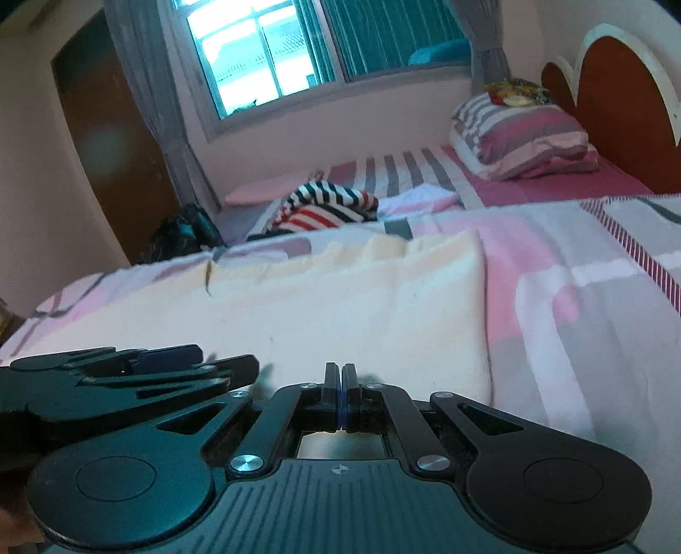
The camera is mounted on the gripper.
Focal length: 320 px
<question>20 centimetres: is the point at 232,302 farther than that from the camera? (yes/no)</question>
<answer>yes</answer>
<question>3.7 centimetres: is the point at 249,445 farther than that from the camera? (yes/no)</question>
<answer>yes</answer>
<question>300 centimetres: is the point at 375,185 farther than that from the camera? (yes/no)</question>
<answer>no</answer>
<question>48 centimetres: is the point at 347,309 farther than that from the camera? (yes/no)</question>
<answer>no</answer>
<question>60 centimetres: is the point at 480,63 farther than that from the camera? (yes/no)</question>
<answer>yes</answer>
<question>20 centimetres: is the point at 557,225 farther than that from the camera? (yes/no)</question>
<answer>yes</answer>
